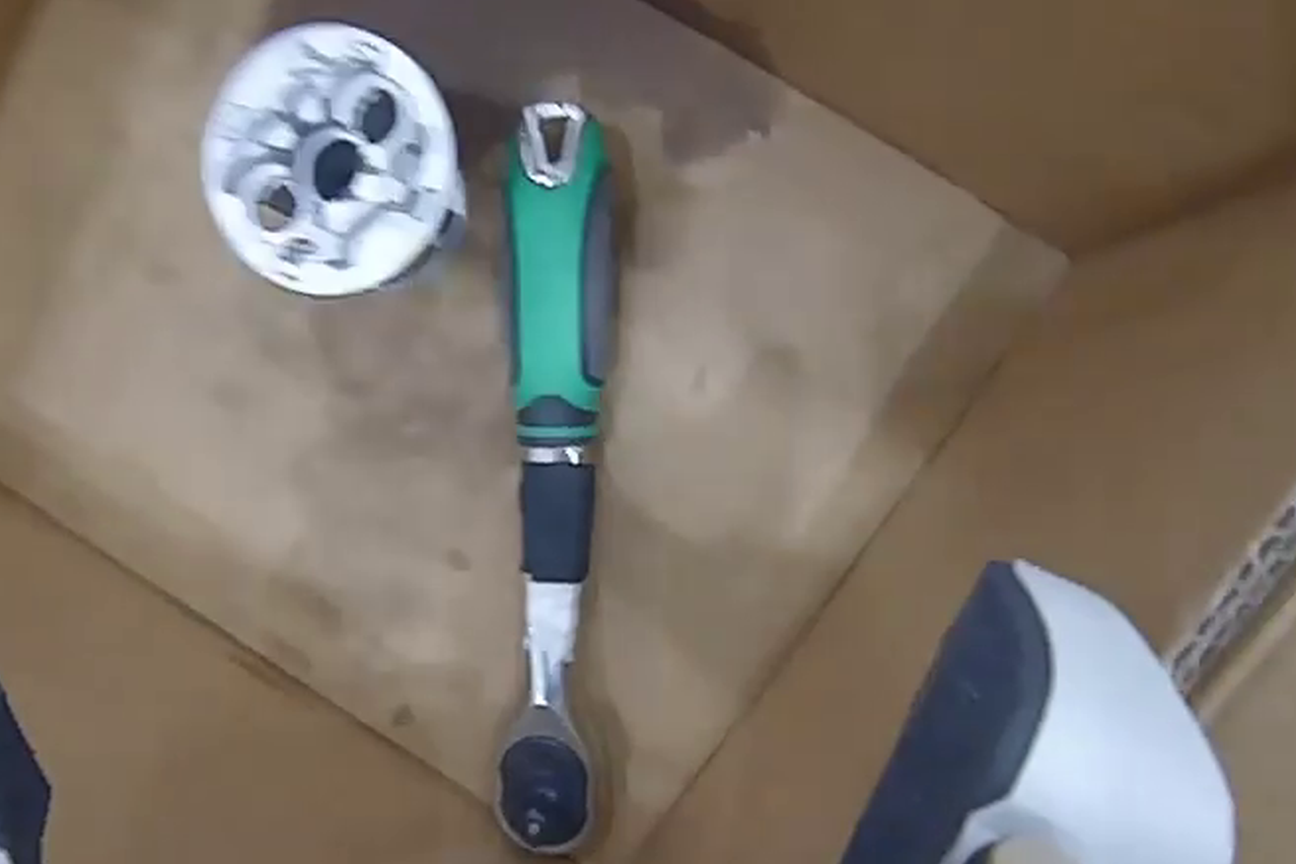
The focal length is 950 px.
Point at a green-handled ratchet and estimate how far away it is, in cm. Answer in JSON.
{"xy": [559, 210], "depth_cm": 24.0}
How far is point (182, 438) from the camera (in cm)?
29.2
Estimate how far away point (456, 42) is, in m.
0.260
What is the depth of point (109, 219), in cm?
28.3
